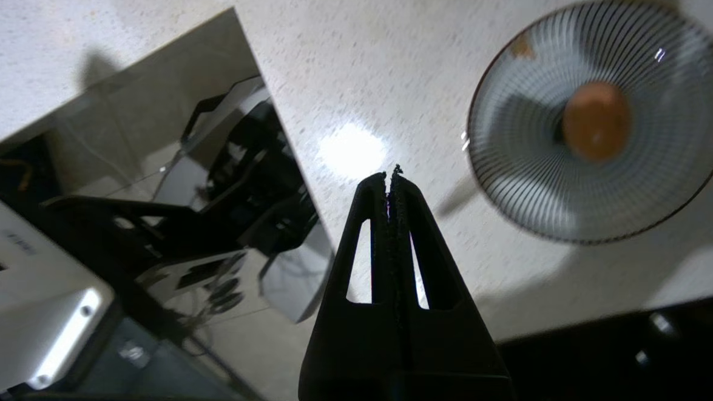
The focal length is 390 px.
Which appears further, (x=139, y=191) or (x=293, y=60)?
(x=139, y=191)

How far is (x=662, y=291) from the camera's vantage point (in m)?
0.343

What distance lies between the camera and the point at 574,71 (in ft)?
1.010

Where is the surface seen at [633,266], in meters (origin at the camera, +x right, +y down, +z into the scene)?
(0.244, 0.058, 0.344)

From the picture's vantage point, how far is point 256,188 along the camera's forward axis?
3.600 ft

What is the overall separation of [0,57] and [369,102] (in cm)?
43.0

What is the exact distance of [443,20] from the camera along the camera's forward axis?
0.331 metres

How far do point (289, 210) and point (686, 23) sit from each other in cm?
92.3

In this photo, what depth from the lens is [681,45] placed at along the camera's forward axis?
0.931ft

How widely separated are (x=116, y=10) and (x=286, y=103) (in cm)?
20.4

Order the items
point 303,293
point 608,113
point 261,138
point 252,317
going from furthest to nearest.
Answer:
point 252,317 → point 303,293 → point 261,138 → point 608,113

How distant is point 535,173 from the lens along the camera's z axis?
33.0 cm

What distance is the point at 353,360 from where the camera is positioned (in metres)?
0.071

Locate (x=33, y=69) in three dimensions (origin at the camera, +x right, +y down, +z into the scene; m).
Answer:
(-0.364, -0.148, 0.431)

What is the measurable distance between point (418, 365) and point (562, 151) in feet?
1.009

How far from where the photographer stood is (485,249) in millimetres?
367

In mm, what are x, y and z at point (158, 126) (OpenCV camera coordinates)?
(-699, -260, 1359)

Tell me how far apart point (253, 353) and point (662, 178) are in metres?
1.440

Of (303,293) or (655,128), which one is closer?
(655,128)

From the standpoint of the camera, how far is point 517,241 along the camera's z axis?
36.0cm

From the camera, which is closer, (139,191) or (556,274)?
(556,274)

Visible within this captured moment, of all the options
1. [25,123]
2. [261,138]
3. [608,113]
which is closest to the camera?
[608,113]

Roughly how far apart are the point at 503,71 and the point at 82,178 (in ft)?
5.455
